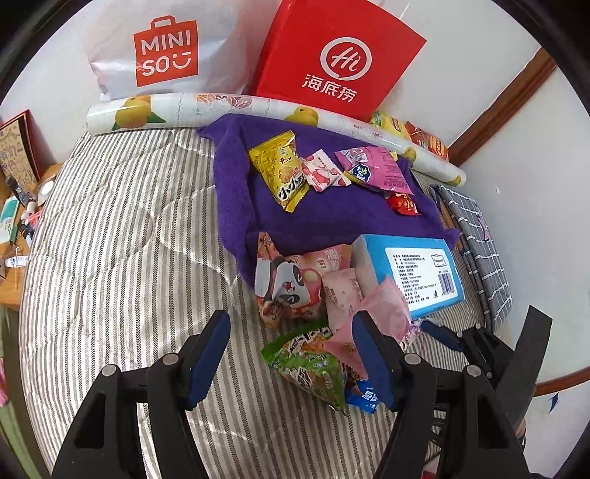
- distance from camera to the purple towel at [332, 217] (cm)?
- Around 27.1 centimetres
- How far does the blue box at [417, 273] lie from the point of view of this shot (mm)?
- Around 203 millimetres
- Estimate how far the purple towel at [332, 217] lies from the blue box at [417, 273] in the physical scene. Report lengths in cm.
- Around 12.1 centimetres
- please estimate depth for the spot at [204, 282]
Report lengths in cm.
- Around 19.0 centimetres
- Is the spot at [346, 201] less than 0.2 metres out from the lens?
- No
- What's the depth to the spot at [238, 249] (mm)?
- Around 177 millimetres
